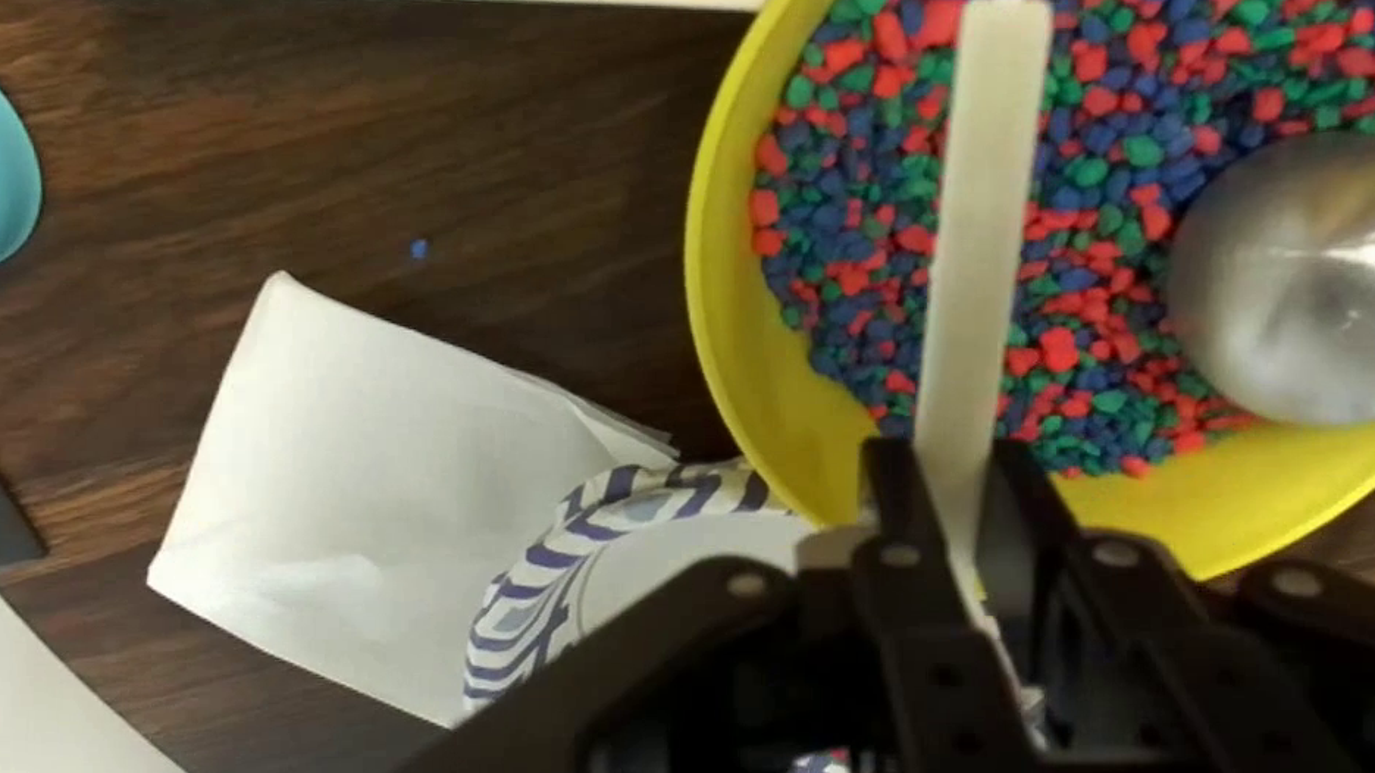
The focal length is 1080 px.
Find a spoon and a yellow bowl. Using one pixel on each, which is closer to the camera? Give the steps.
Spoon: pixel (982, 229), depth ≈ 14.4 cm
Yellow bowl: pixel (1268, 507), depth ≈ 25.7 cm
Depths: 14.4 < 25.7
Closer to the camera: spoon
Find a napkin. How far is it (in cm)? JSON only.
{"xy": [387, 497], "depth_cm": 30.5}
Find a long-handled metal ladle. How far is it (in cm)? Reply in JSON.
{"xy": [1333, 277], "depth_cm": 22.2}
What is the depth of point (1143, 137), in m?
0.240
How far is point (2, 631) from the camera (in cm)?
73.6
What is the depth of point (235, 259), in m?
0.280
